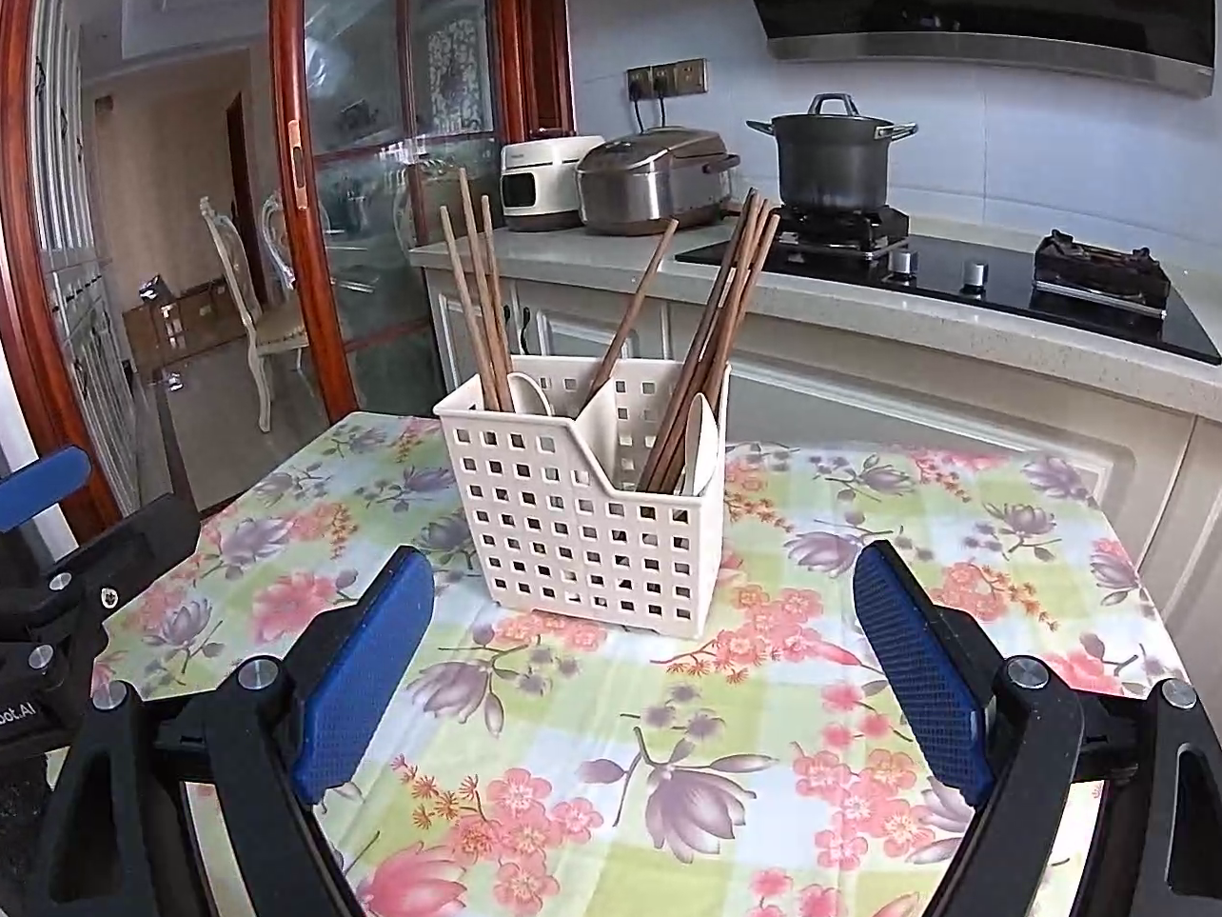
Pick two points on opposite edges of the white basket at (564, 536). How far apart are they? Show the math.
Real size ≈ 15.9 cm
Edges: (574, 615), (582, 359)
Size in pixels = √((582 − 574)² + (615 − 359)²) = 256 px
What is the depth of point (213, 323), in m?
4.32
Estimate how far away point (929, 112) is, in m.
0.99
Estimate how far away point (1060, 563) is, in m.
0.35
